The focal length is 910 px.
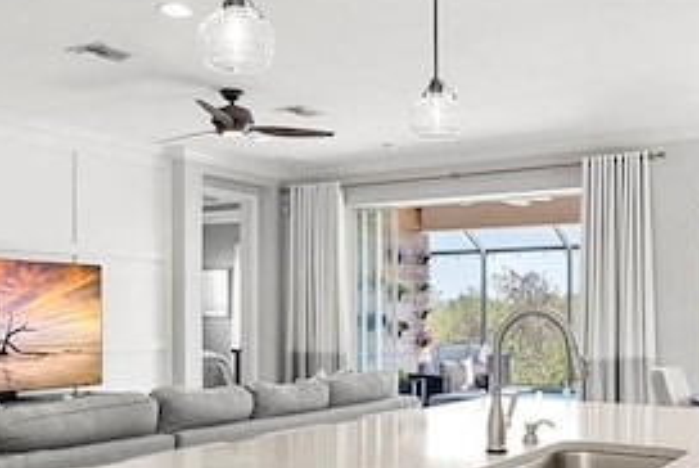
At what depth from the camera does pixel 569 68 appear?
5334mm

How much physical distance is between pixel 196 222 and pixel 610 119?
3587 millimetres

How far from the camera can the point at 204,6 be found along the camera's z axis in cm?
451

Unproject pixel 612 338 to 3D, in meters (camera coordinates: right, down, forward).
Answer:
(2.06, 0.81, 6.90)

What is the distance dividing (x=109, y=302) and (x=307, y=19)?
369 cm

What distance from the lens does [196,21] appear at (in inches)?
187

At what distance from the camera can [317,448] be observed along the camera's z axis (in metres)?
2.41

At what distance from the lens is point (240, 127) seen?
18.1 ft

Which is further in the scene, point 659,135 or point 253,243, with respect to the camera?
point 253,243

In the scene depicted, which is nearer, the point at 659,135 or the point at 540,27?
the point at 540,27

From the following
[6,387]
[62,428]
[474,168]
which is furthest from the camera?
[474,168]

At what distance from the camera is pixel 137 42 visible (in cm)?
513

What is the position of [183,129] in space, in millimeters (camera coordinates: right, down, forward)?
(-1270, -785, 7420)

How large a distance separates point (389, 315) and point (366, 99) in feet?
10.4

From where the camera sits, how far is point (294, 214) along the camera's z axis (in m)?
8.91

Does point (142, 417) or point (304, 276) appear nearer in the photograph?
point (142, 417)

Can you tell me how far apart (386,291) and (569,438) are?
20.9ft

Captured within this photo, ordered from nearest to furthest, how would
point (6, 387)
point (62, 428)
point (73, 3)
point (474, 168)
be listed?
point (62, 428) → point (73, 3) → point (6, 387) → point (474, 168)

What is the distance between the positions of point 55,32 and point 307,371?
445 cm

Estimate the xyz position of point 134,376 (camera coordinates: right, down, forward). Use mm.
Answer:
(-1756, 1196, 7628)

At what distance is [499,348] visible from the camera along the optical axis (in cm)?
239

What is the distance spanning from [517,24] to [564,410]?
7.22ft

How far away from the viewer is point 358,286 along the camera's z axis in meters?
8.74
